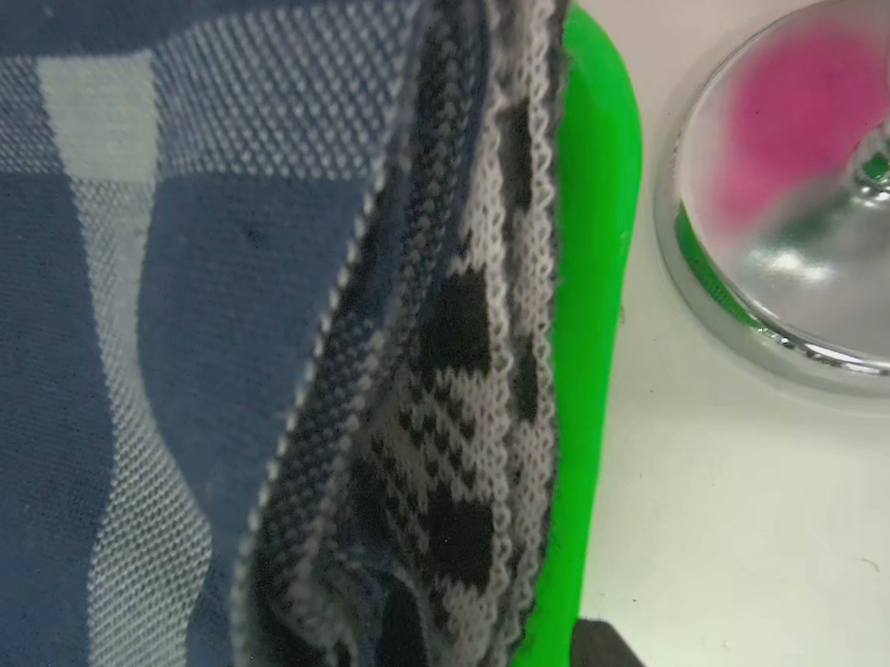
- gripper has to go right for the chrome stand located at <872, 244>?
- yes
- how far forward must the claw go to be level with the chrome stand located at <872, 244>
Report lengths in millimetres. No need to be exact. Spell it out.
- one hundred twenty-four millimetres
